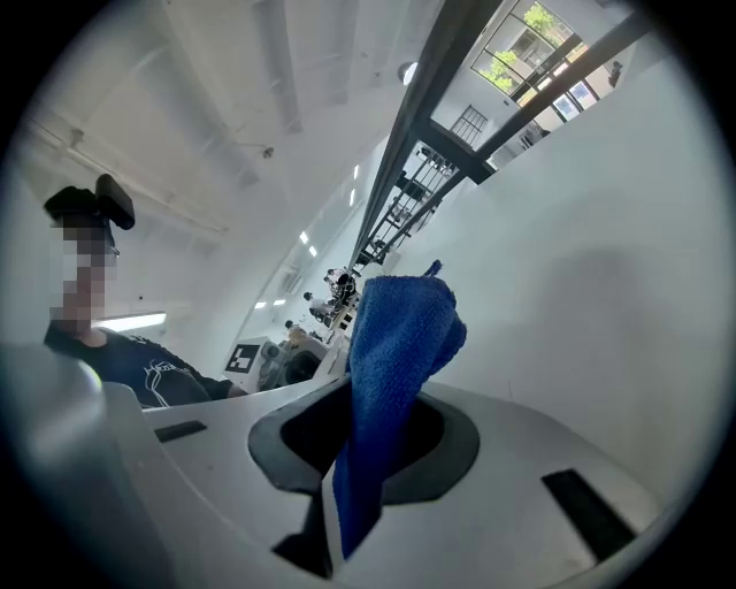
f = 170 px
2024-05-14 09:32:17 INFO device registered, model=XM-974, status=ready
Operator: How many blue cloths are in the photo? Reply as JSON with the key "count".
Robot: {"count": 1}
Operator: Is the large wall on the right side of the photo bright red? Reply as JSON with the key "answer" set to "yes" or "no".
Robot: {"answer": "no"}
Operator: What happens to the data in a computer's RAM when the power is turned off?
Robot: The data in RAM is lost when the power is turned off.
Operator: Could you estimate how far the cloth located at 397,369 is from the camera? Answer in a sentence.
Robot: The distance from the camera to the cloth located at 397,369 is 0.07 m.
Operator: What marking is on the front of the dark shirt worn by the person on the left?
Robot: a white line design
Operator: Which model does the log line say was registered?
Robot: XM-974
